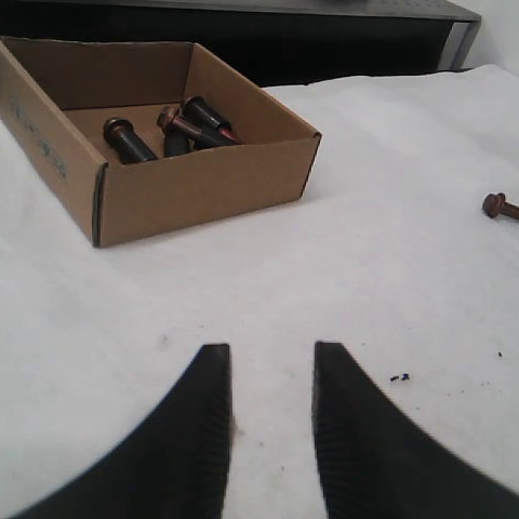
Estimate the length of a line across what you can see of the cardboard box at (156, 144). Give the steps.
True size ~ 18.2 cm
Edge pixels: (18, 141), (315, 148)
Size in the image = sqrt((315 - 18)**2 + (148 - 141)**2) = 297 px
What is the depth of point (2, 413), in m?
0.197
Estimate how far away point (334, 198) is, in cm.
37.9
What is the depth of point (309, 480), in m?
0.204
